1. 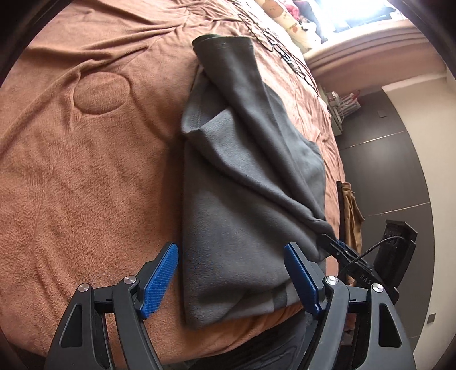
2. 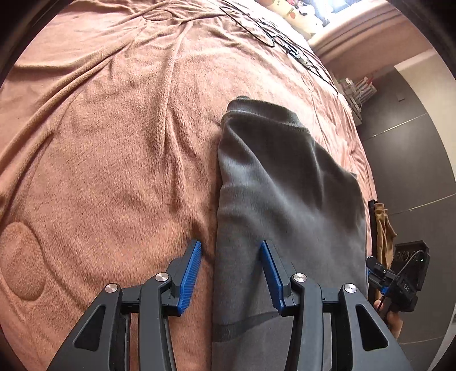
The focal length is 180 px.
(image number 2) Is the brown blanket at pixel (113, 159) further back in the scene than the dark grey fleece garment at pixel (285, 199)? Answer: no
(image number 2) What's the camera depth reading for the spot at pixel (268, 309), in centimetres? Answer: roughly 11.5 cm
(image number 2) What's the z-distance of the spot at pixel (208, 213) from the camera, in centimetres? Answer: roughly 12.9 cm
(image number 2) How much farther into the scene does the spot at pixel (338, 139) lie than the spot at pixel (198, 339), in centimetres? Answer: roughly 26.4 cm
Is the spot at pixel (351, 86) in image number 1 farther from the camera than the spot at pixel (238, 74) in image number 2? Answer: yes
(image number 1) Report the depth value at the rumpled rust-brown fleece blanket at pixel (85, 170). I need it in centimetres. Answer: roughly 9.2 cm
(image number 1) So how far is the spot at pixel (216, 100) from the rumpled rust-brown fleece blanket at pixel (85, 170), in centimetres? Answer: roughly 14.1 cm
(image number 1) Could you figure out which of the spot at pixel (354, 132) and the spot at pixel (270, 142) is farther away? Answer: the spot at pixel (354, 132)
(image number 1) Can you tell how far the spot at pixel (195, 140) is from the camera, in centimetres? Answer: roughly 13.4 cm
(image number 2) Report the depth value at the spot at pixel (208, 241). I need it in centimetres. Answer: roughly 12.2 cm
